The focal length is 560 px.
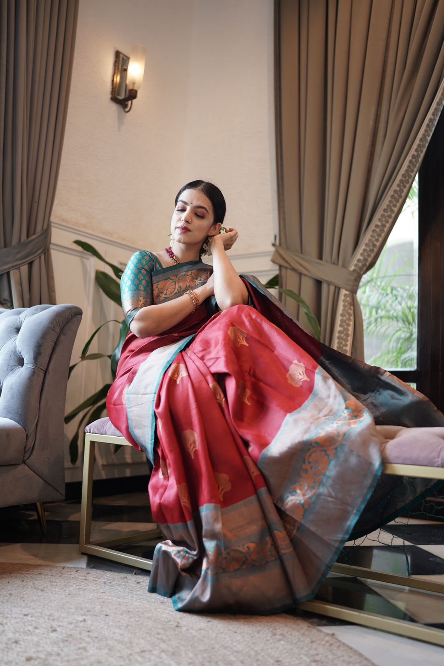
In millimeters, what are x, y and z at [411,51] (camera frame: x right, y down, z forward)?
(999, -1481, 2959)

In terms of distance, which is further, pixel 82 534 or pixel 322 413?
pixel 82 534

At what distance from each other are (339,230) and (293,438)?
2.01 m

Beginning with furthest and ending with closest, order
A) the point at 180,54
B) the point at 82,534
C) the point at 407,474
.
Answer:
the point at 180,54 → the point at 82,534 → the point at 407,474

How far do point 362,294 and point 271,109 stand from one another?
1.29m

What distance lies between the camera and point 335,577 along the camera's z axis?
5.54 ft

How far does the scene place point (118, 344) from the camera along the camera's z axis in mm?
2871

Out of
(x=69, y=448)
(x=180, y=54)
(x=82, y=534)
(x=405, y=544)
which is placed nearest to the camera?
(x=82, y=534)

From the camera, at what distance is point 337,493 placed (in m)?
1.26

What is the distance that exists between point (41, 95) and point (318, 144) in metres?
1.53

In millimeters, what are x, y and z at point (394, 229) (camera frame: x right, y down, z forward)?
(984, -590, 3203)

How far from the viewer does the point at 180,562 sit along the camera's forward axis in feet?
4.46

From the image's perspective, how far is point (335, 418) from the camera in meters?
1.33

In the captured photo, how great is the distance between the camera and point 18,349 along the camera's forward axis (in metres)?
2.09

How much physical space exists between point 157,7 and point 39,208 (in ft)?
5.84

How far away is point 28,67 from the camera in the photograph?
266cm

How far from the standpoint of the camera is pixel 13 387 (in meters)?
2.02

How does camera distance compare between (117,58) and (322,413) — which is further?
(117,58)

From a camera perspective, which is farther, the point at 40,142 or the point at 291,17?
the point at 291,17

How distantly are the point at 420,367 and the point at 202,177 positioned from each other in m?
1.84

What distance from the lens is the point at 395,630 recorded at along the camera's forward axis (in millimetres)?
1226

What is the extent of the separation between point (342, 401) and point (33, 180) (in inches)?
79.5

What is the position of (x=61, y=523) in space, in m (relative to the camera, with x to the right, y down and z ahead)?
(-0.66, 0.79, 2.31)
